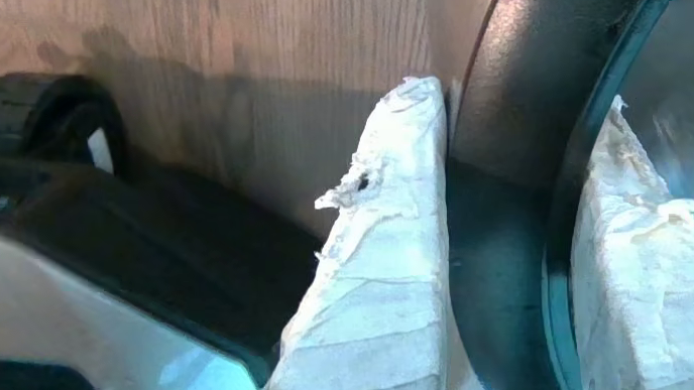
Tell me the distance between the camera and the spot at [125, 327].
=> about 40 cm
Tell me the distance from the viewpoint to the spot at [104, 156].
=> about 57 cm
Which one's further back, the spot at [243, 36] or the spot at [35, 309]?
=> the spot at [243, 36]
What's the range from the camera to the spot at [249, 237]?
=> about 57 cm
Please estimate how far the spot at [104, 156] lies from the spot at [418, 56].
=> about 27 cm
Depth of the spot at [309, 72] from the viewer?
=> about 56 cm
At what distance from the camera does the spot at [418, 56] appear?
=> about 54 cm
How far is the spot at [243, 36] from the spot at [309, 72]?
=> about 6 cm
